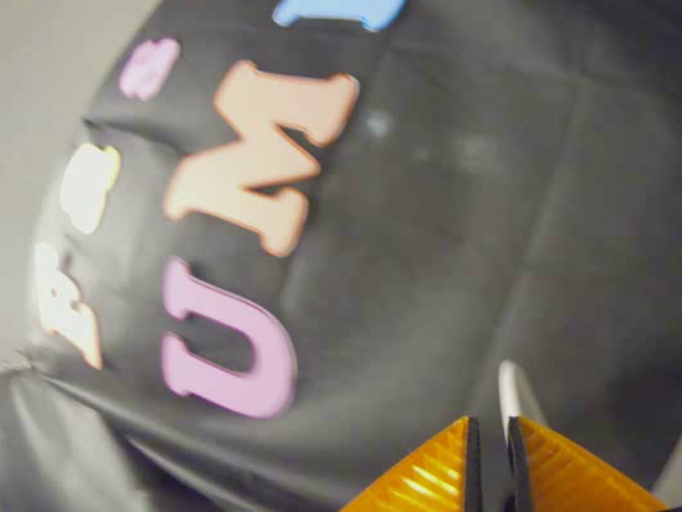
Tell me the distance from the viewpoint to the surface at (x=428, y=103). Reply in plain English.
I'd estimate 604 mm.
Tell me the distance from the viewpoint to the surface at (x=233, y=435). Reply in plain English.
I'd estimate 692 mm.
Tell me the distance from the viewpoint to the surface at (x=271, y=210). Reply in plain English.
I'd estimate 670 mm.
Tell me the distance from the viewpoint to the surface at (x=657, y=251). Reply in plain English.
I'd estimate 439 mm.
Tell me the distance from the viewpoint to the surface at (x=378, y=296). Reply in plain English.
I'd estimate 587 mm.
